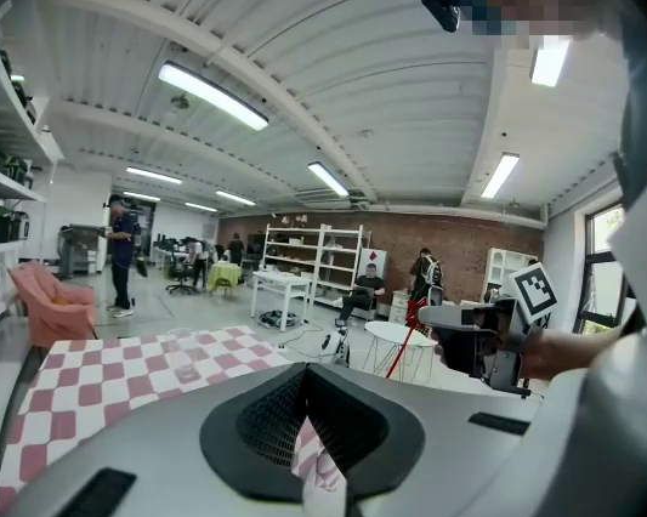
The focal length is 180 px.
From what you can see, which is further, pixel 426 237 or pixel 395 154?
pixel 426 237

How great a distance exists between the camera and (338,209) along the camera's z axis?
4851 mm

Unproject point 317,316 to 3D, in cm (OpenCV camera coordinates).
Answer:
(-11.2, 115.2, 354.1)

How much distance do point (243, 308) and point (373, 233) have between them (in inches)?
132.89

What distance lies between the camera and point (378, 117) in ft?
6.164

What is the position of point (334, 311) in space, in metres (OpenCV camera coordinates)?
(0.259, 1.201, 4.067)

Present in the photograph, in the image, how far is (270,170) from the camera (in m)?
3.744

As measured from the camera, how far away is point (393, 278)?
4092 millimetres

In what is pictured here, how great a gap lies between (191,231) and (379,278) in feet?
19.144

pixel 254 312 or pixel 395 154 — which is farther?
pixel 254 312

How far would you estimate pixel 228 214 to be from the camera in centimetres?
581.5

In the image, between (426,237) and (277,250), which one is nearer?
(426,237)

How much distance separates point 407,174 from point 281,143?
7.354ft

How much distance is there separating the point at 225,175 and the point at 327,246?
3.159m

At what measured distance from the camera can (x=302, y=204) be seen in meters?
4.986

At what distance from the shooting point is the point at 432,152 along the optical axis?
2.287 m

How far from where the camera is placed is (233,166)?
10.835 ft

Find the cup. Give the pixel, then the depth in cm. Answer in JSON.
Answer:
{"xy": [183, 357], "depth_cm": 39.2}
